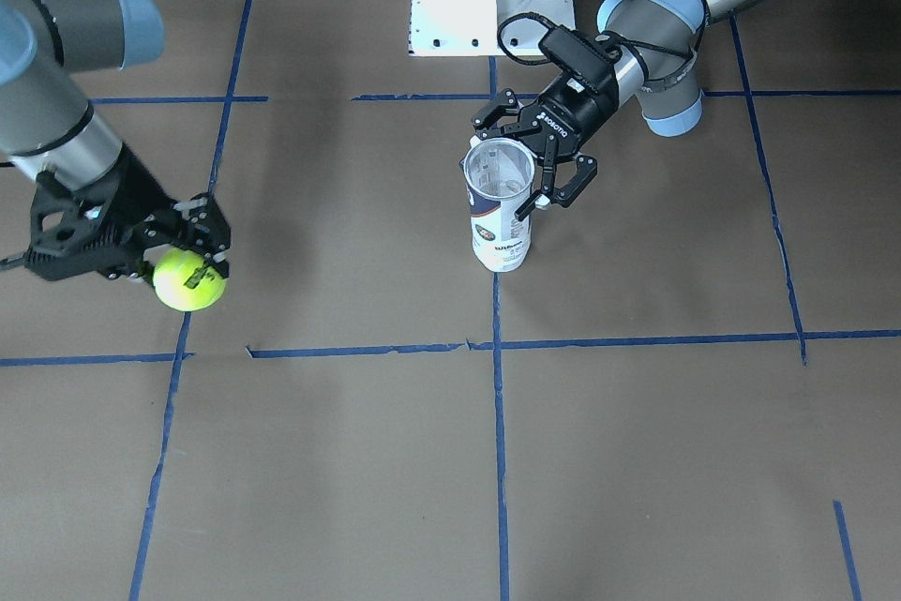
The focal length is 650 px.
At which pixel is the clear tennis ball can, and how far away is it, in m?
(499, 172), 0.772 m
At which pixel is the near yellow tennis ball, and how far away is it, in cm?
(183, 279), 66.0 cm
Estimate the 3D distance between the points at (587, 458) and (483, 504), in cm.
13.4
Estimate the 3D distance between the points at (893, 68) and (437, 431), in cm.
91.7
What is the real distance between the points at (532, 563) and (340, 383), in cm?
31.5
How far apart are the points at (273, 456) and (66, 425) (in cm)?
25.2
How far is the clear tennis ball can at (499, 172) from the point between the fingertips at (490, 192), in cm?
6.2
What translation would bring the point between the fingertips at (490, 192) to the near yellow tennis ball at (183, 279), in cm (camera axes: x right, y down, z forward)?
-30.9, 9.6, -5.9
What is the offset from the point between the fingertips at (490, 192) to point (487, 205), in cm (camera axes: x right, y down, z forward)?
-0.3, 1.6, -1.1
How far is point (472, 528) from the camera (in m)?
0.746
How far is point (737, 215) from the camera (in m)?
0.927
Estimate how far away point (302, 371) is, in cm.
81.3
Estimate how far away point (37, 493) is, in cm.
73.9
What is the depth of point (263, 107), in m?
0.968
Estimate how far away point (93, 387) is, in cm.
79.0
